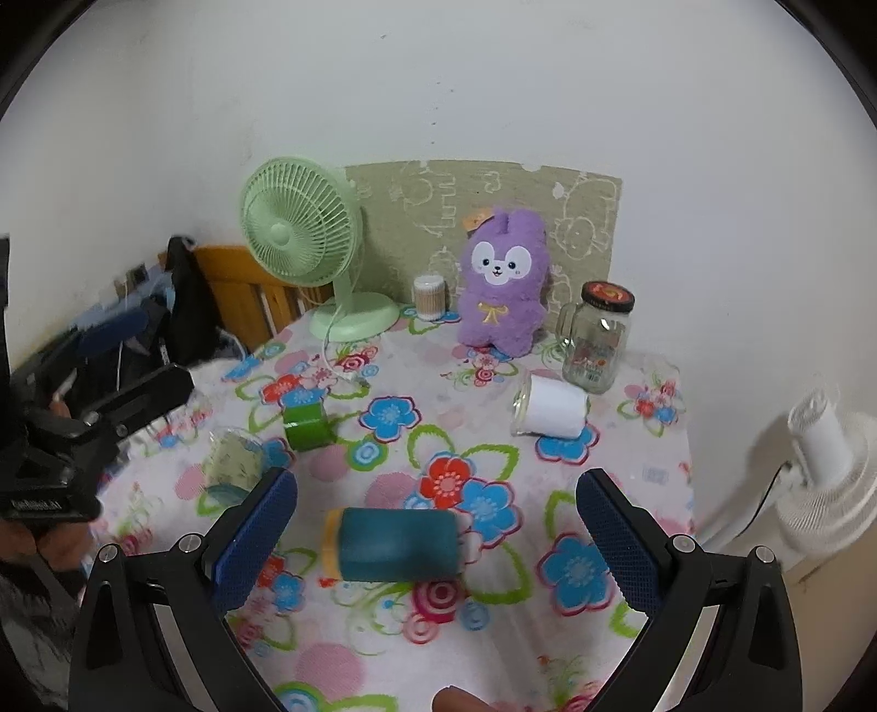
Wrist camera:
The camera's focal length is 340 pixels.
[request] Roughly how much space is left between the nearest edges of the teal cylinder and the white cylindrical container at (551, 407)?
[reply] about 143 millimeters
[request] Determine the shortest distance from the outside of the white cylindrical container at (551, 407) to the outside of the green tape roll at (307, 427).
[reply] about 210 millimeters
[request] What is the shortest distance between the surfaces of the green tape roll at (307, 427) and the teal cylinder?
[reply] about 126 millimeters
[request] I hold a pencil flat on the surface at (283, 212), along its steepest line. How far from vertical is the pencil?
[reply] about 10°
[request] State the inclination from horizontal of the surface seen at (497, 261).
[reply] about 56°
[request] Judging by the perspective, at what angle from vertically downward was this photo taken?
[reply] about 55°
